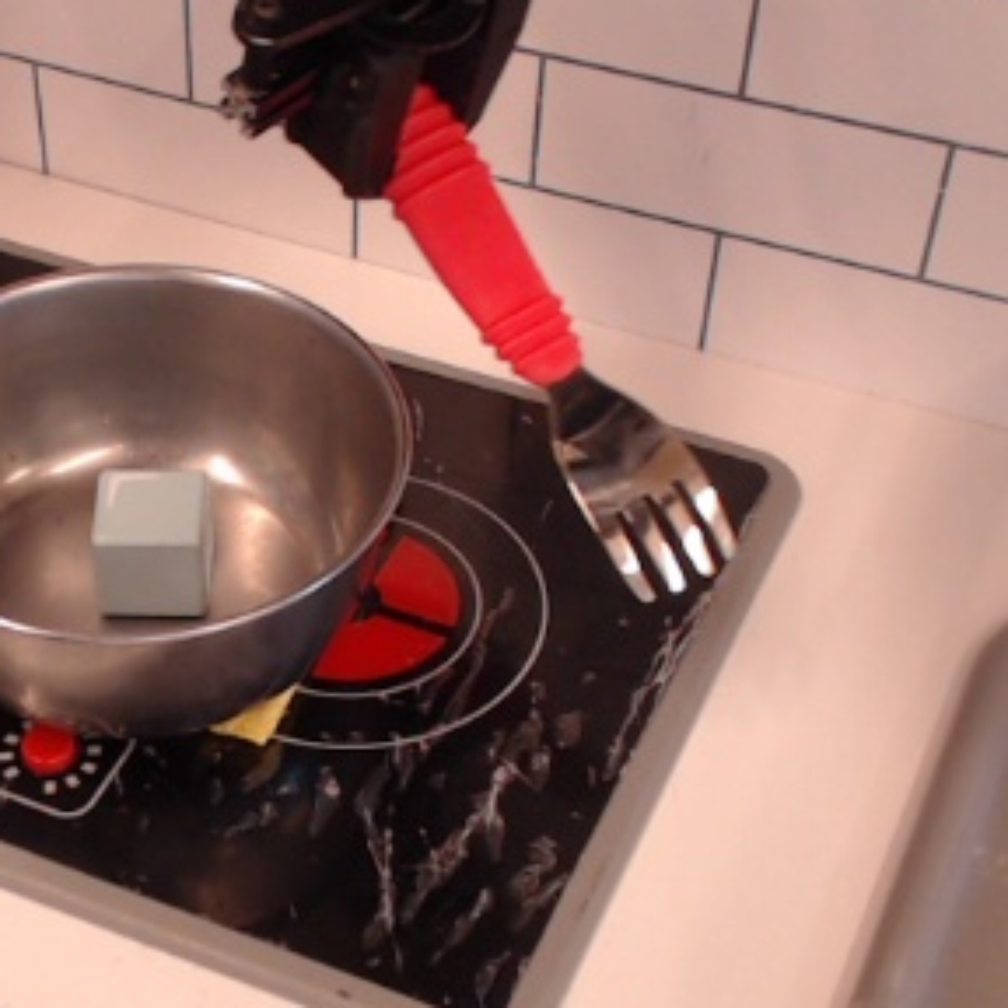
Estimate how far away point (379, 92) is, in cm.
43.7
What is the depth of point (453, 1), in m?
0.45
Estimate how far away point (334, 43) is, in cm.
43.3
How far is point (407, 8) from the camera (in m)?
0.44
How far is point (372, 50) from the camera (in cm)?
43.1
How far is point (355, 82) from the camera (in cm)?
43.5
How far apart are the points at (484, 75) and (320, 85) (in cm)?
5.1
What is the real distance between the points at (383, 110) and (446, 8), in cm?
2.9
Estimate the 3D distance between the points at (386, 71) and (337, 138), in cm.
3.8
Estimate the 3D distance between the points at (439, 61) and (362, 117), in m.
0.04
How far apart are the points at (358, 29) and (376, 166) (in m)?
0.04
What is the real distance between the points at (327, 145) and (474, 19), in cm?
4.2
